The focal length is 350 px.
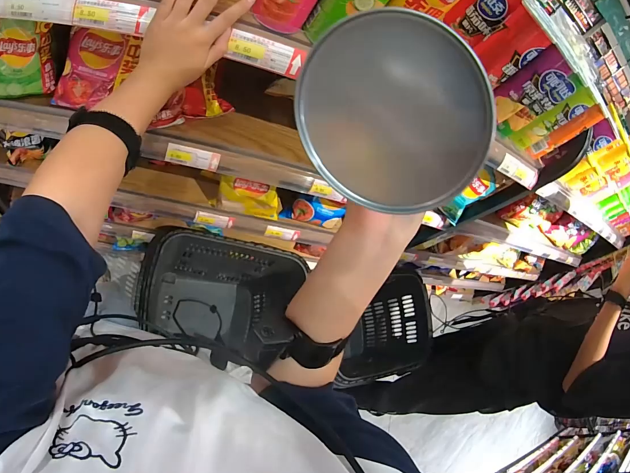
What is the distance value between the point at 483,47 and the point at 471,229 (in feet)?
2.044

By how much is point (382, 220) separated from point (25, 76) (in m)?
0.543

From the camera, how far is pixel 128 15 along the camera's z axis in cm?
28.5

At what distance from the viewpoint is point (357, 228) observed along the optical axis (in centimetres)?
26.0

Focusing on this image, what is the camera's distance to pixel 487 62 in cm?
41.4

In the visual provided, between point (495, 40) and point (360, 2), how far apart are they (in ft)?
0.709

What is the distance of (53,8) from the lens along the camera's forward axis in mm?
243

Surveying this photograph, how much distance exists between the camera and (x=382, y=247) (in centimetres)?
26.4

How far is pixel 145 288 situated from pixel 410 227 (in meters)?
0.814

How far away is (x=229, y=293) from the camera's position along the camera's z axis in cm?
132.6

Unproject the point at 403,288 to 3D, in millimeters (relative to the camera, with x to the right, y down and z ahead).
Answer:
(372, 216, 1427)

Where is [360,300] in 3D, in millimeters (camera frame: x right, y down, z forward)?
(40, 54, 296)

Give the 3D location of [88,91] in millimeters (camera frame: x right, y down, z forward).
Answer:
(-335, -221, 421)

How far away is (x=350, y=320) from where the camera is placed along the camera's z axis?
0.310m

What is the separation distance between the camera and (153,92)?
12.20 inches

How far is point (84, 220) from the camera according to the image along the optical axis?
0.214 m

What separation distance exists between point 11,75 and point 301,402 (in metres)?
0.594
